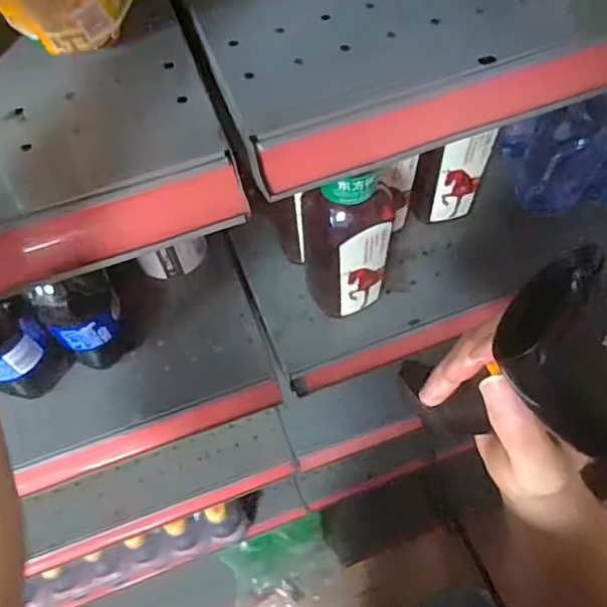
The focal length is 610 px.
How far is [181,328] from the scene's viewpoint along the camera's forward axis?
554mm

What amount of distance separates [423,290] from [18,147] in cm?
37.7

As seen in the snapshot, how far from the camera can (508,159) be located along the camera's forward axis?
581 mm

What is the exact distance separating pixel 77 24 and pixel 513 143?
0.418m

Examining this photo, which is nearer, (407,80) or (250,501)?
(407,80)

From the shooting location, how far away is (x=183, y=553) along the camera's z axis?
955mm

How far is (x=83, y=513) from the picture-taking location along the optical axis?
744mm

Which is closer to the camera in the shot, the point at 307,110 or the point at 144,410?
the point at 307,110

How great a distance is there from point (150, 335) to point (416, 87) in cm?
34.0

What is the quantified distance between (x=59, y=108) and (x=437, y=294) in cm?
37.4

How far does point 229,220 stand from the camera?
0.290 m

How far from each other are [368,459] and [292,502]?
0.151 m

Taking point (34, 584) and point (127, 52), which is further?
point (34, 584)

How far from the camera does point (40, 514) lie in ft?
2.381

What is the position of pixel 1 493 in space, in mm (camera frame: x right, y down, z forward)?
(-129, 82, 263)

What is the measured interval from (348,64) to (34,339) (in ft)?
1.068

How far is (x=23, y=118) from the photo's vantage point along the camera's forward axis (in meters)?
0.293

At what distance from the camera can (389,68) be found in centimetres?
29.9

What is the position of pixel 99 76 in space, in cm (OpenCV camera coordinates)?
(-10.1, -11.2, 30.5)

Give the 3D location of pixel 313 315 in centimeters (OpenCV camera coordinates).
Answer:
(0.9, 1.0, 54.9)

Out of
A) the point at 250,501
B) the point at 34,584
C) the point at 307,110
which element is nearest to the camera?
the point at 307,110

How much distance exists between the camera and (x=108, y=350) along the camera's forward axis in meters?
0.530

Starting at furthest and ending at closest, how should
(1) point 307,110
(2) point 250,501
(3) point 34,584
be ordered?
(2) point 250,501 > (3) point 34,584 > (1) point 307,110
